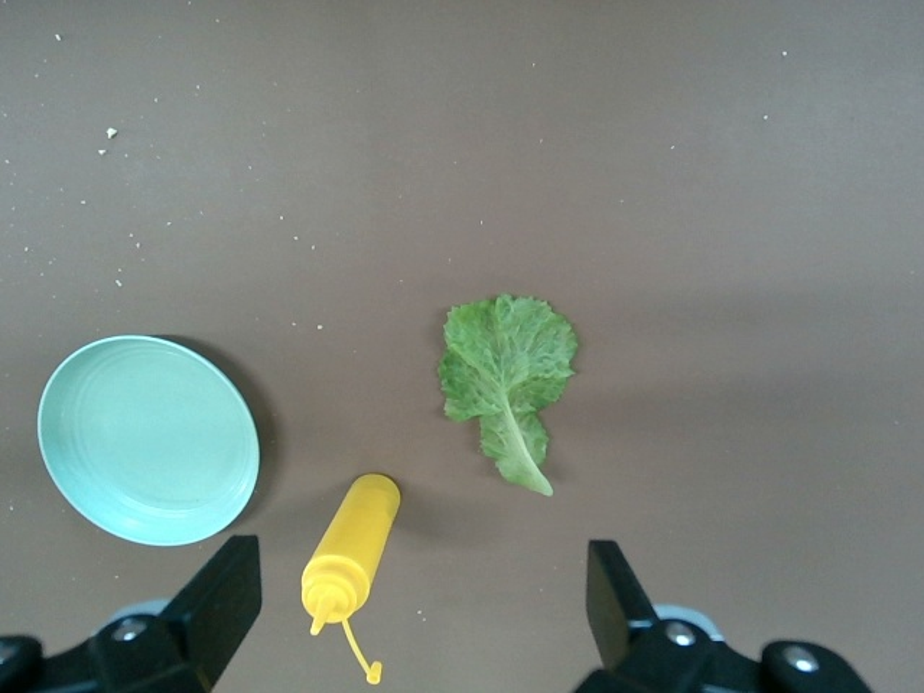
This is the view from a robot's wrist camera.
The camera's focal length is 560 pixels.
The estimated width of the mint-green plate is 19.8 centimetres.
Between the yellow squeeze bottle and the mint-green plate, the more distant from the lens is the mint-green plate.
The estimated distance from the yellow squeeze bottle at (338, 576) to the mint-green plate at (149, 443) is 26.1 centimetres.
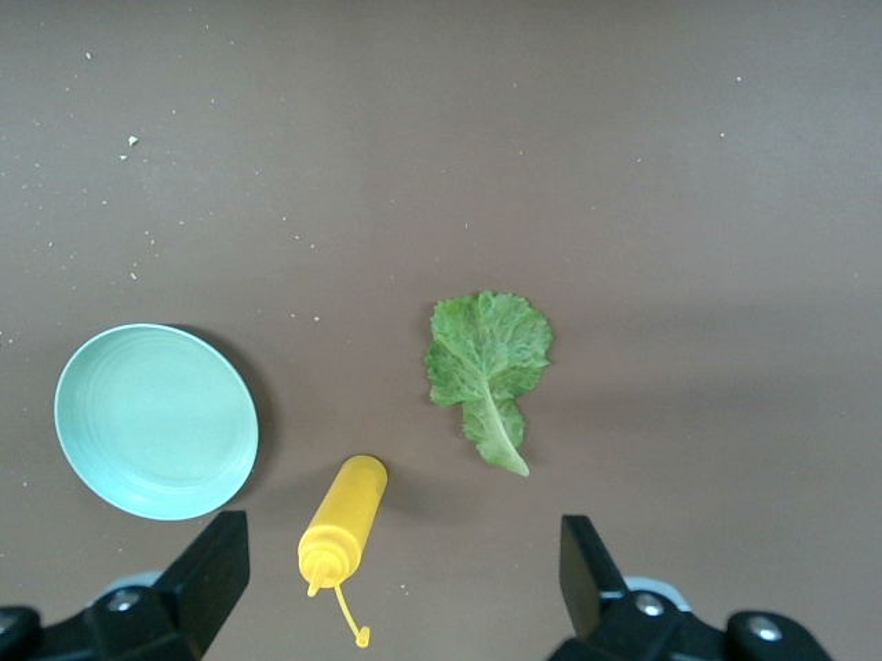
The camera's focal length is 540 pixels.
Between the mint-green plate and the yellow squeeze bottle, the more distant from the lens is the mint-green plate.
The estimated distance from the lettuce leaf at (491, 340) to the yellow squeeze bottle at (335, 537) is 20.9 centimetres.
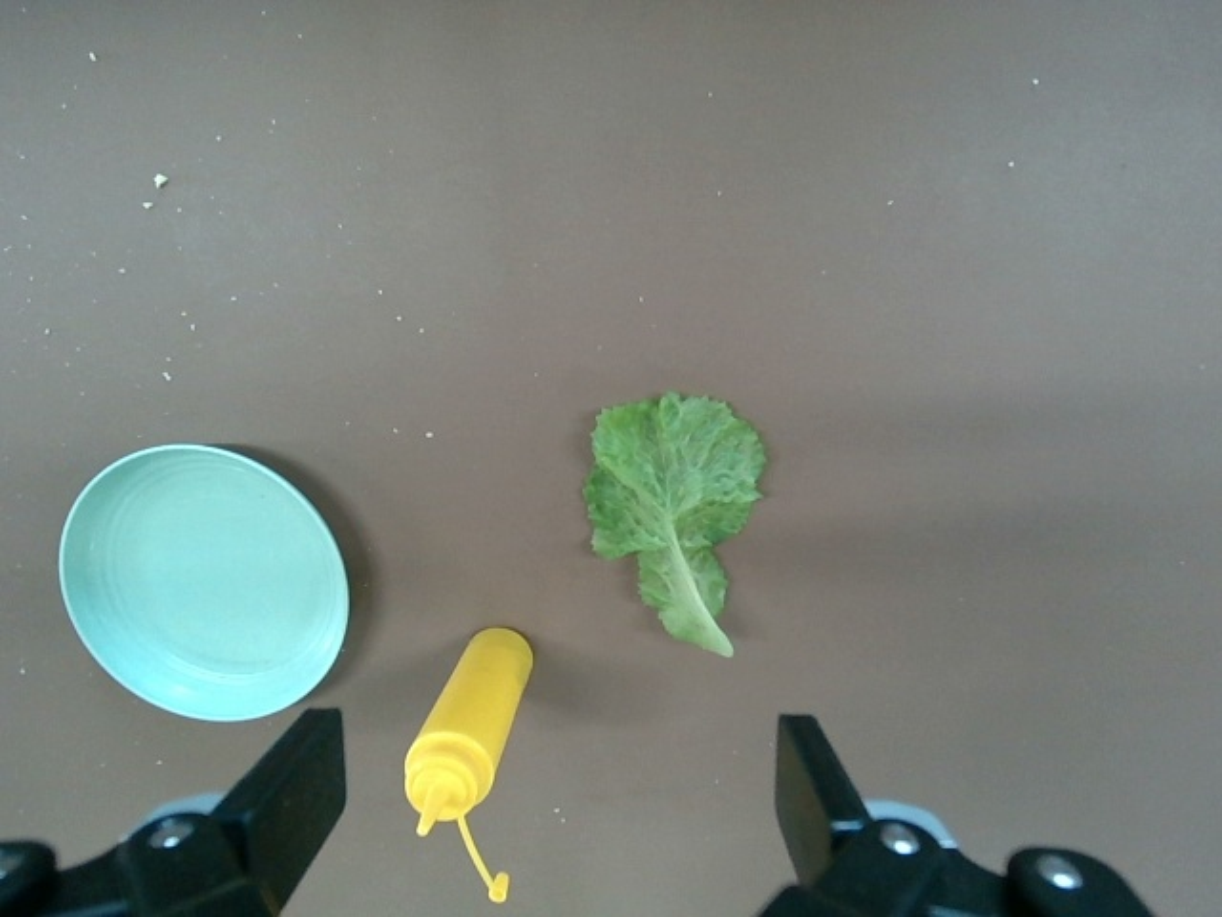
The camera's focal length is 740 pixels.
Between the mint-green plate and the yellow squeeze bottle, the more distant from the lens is the mint-green plate.
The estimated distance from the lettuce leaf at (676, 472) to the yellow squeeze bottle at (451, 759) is 21.0 centimetres.
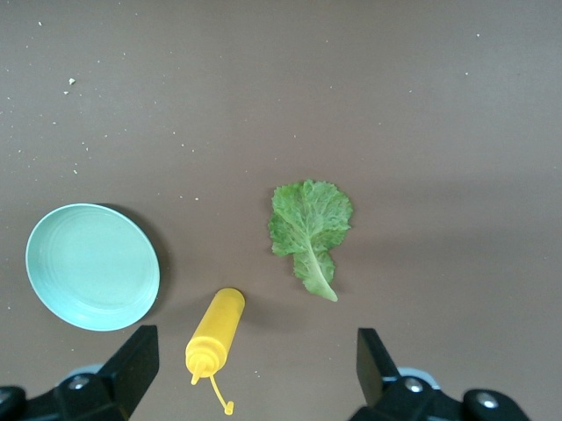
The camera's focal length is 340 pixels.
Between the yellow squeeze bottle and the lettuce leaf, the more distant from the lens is the lettuce leaf.
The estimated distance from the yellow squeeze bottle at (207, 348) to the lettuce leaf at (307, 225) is 19.8 centimetres.
